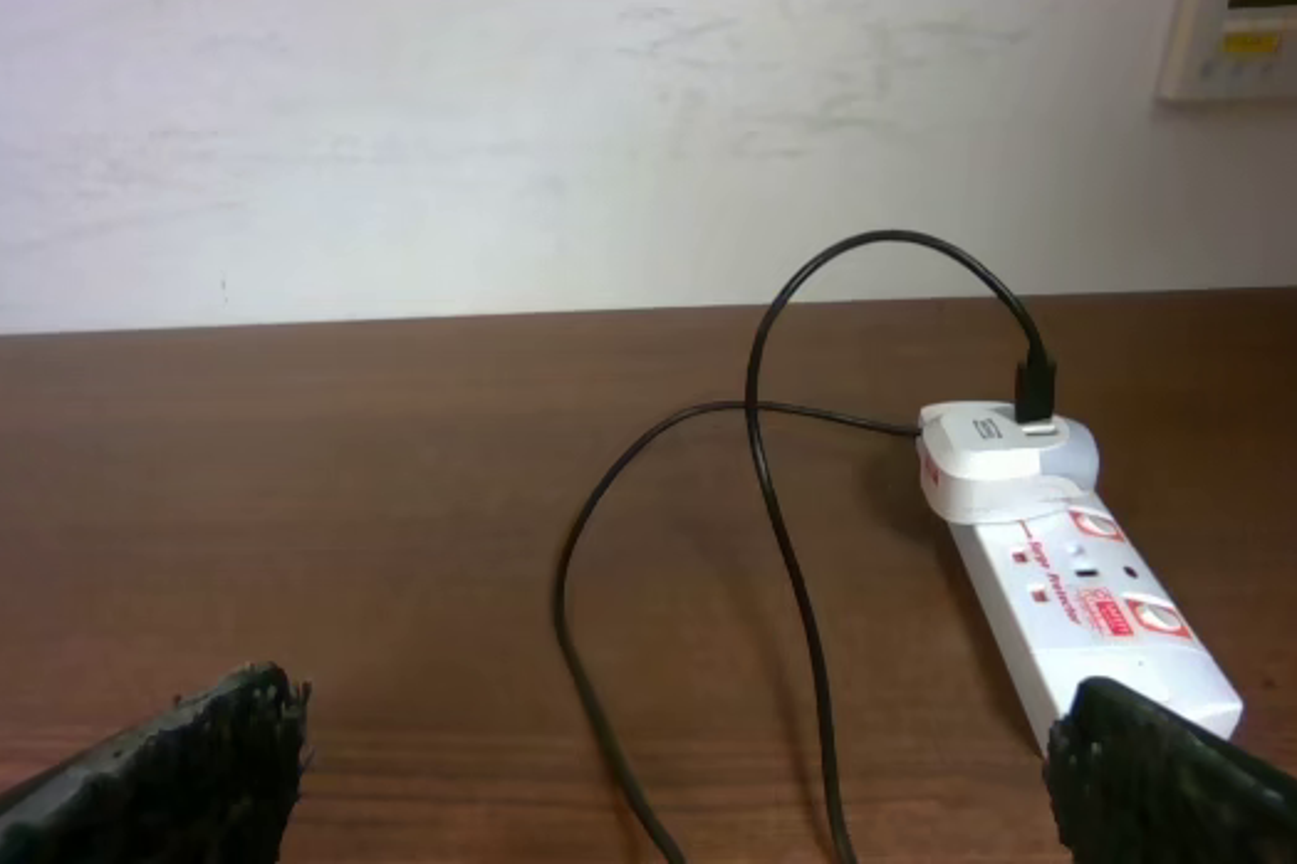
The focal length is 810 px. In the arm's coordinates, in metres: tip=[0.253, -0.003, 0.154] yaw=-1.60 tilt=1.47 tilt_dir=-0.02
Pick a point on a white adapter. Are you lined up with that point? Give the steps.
White adapter: pixel (1080, 612)
Going straight down, the gripper lands: below the image
Gap right in the image ~ 0.137 m
Gap up in the image ~ 0.156 m
Image right, in the arm's axes = (cos(yaw), sin(yaw)) = (cos(-1.60), sin(-1.60)) = (-0.029, -1.000)
Image up, in the arm's axes = (-sin(yaw), cos(yaw)) = (1.000, -0.029)
Move = gap right * image right + gap up * image up = 0.137 * (-0.029, -1.000) + 0.156 * (1.000, -0.029) = (0.152, -0.142) m
Goal = tip + move = (0.253, -0.003) + (0.152, -0.142) = (0.405, -0.145) m
Length of the move = sqrt(0.152**2 + (-0.142)**2) = 0.208 m
Lined up (within 0.02 m)? 0.208 >= 0.02, so no
